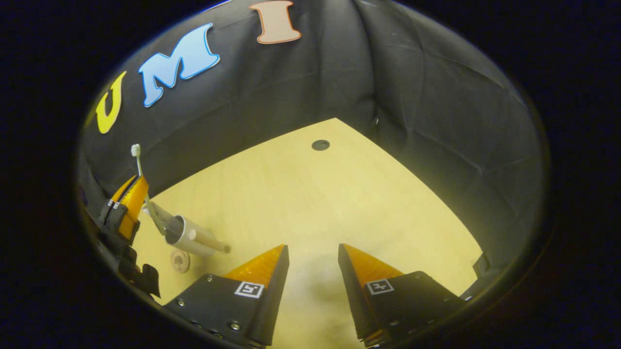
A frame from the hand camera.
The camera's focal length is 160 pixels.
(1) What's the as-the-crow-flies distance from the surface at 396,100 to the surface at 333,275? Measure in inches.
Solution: They're about 24.3 in apart.
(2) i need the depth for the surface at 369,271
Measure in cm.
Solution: 8.8 cm from the camera.
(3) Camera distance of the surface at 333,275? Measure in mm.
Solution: About 213 mm from the camera.
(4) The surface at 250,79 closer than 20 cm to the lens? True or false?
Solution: false
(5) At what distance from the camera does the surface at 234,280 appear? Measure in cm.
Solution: 6.8 cm from the camera.
